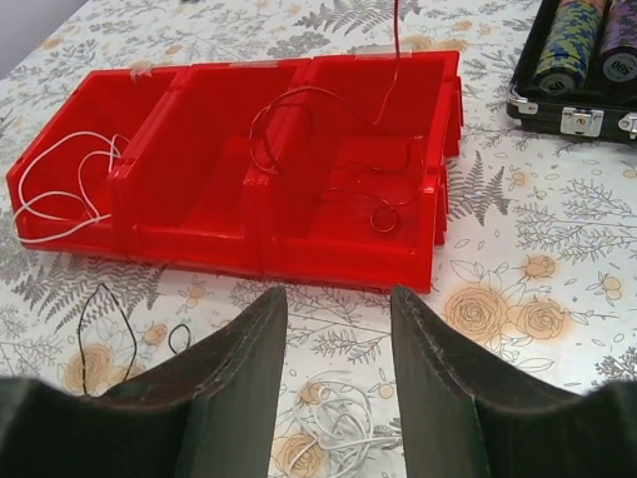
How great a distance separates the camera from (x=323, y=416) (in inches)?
12.18

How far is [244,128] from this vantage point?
0.483 m

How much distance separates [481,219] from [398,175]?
8.0 centimetres

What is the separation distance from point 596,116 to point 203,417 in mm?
379

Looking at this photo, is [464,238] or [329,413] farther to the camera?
[464,238]

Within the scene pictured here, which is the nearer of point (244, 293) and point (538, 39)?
point (244, 293)

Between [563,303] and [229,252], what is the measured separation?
0.230 m

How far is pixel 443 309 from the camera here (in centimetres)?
32.8

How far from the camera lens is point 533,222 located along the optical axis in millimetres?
348

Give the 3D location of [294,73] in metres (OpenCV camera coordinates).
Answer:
(-0.019, -0.134, 0.399)

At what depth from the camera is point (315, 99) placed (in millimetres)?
390

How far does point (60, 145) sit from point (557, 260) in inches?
16.96

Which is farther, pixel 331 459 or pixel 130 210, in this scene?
pixel 130 210

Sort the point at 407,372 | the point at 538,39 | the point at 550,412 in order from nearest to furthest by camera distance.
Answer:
the point at 550,412 → the point at 407,372 → the point at 538,39

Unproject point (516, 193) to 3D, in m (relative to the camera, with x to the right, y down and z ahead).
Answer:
(0.151, -0.035, 0.367)

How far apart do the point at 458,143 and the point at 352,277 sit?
147 millimetres

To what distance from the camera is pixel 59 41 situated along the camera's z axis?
758 millimetres

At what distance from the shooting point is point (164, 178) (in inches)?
16.27

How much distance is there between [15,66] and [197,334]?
0.674 metres

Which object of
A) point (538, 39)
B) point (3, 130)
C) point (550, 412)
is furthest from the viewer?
point (3, 130)

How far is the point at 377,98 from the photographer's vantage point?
406 mm

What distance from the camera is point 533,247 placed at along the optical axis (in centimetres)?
33.7

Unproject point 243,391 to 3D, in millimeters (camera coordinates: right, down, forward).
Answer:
(-13, 26, 85)
